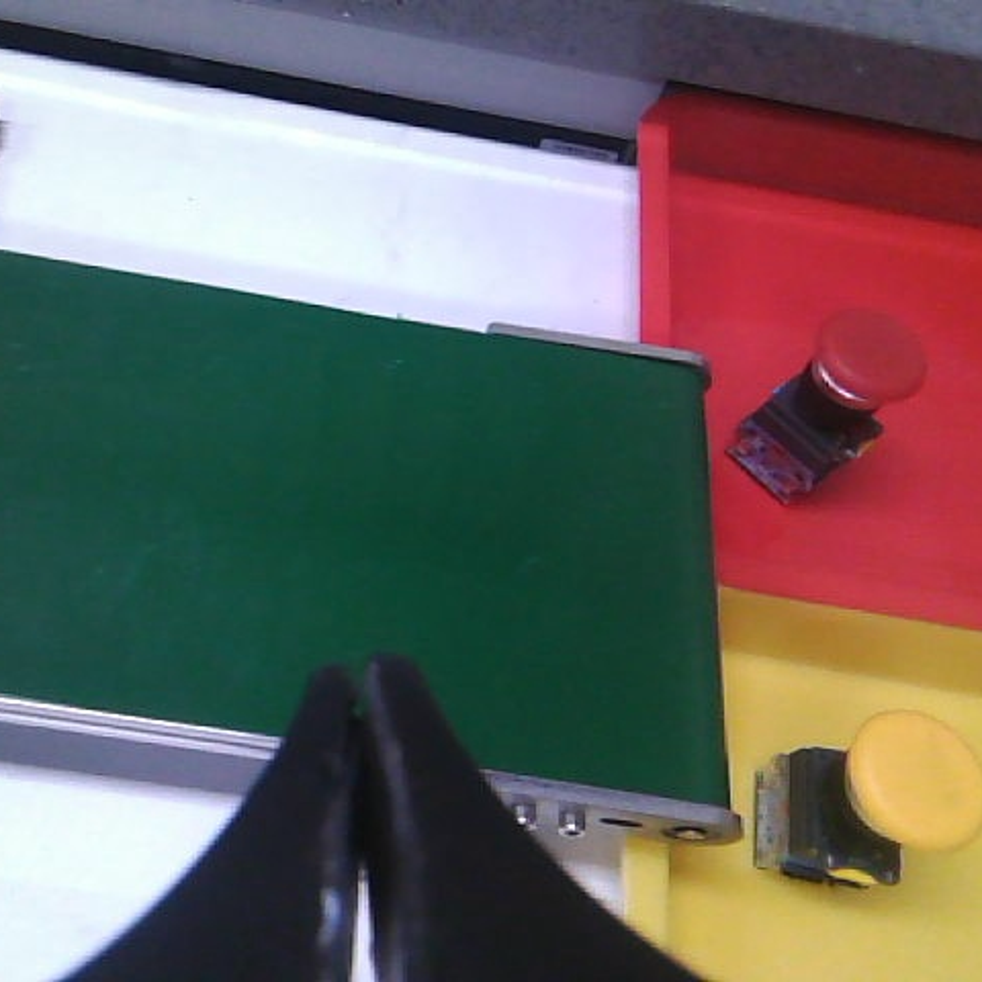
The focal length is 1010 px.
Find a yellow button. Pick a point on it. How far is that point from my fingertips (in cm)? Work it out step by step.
Where the fingertips would meet: at (383, 743), depth ≈ 11.7 cm
Yellow button: at (876, 794), depth ≈ 27.3 cm
Forward = object depth − fingertip depth = 27.3 − 11.7 = 15.6 cm
Right of the fingertips ≈ 13.6 cm
Down from the fingertips ≈ 5.6 cm
Straight-line distance = √(forward² + right² + down²) = √(15.6² + 13.6² + 5.6²) = 21.4 cm
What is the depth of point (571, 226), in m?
0.470
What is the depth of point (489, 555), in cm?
30.4
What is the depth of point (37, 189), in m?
0.445
